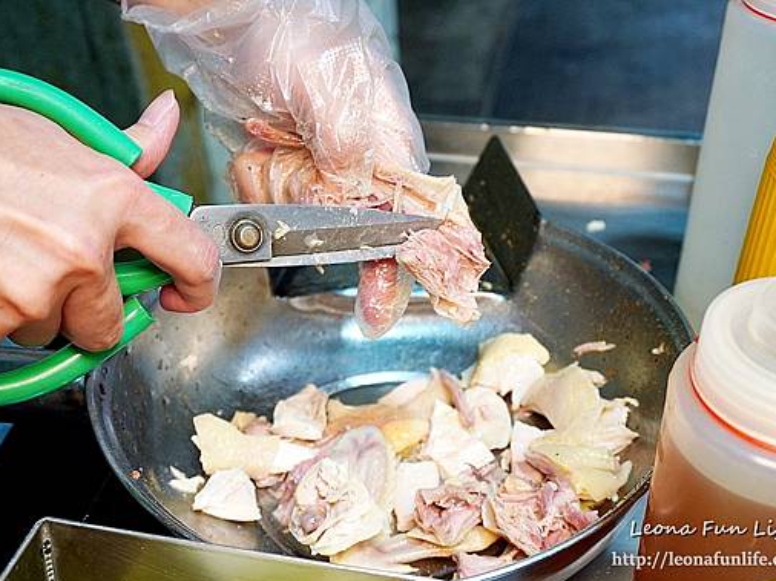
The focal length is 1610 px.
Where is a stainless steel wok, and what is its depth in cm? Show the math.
Pixel: (359, 367)
Endpoints: (88, 403), (686, 344)
Size in pixels = √((686 − 88)² + (403 − 344)²) = 601 px
Actual size ≈ 27.6 cm
Depth = focal length × actual size ÷ size in pixels = 1610 × 27.6 ÷ 601 = 73.9 cm
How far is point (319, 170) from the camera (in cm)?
64.2
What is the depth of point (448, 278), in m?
0.643
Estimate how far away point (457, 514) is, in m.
0.641
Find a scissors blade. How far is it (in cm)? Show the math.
Pixel: (304, 232)
Endpoints: (190, 216), (436, 226)
Size in pixels = √((436 − 190)² + (226 − 216)²) = 246 px
Actual size ≈ 9.4 cm
Depth = focal length × actual size ÷ size in pixels = 1610 × 9.4 ÷ 246 = 61.5 cm
